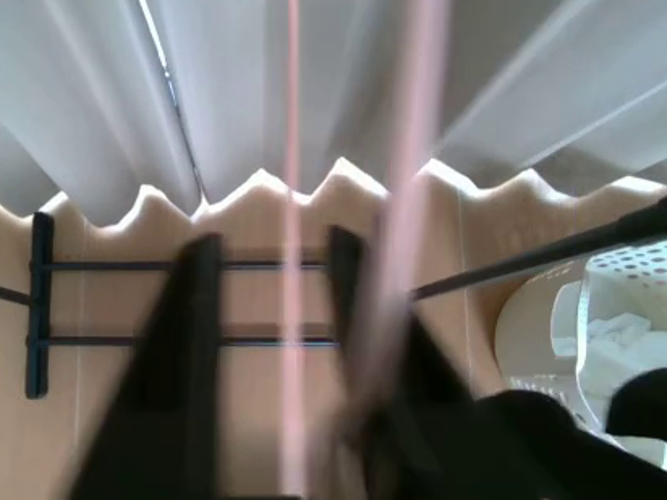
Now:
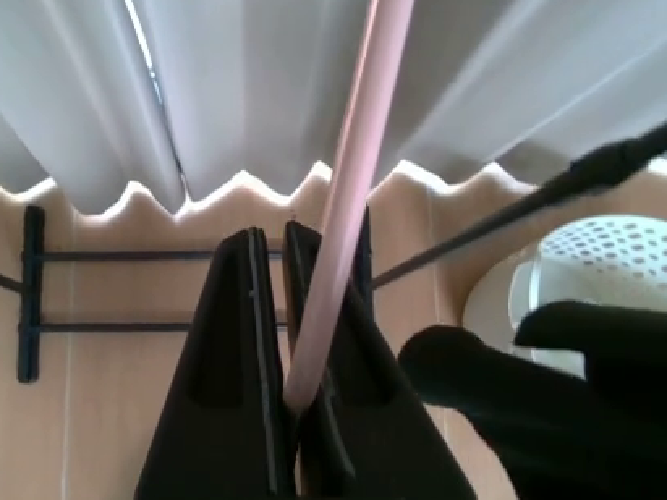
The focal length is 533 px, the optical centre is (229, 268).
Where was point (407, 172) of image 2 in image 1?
[436, 173]
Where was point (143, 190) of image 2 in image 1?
[157, 193]
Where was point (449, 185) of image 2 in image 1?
[480, 188]
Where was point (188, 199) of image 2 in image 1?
[204, 202]
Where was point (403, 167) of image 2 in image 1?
[432, 167]
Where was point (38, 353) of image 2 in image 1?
[46, 367]
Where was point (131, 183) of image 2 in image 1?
[144, 187]
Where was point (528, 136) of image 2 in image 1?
[570, 143]
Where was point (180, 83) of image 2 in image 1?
[197, 88]
